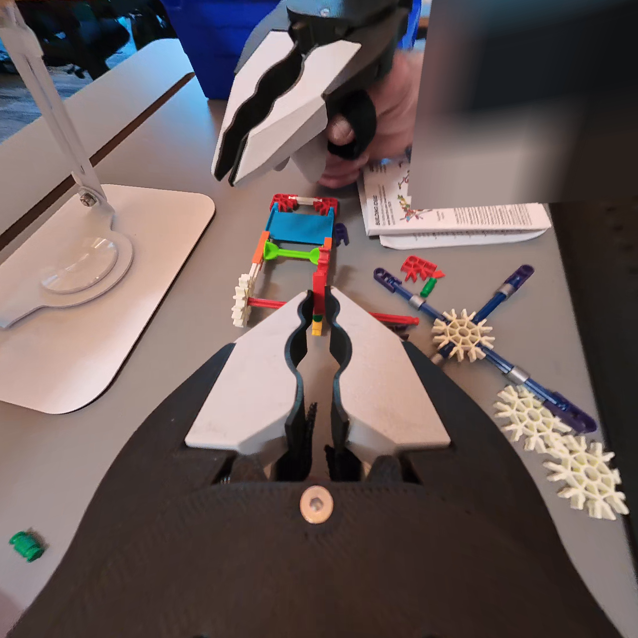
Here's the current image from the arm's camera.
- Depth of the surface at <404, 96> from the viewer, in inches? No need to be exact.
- 7 in
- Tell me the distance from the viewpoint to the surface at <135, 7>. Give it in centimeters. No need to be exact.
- 157 cm
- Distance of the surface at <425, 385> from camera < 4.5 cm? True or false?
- False
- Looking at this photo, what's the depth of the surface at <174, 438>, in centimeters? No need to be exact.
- 6 cm
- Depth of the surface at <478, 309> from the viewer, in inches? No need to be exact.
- 8 in
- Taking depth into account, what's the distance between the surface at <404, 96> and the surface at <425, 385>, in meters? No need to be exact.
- 0.21 m
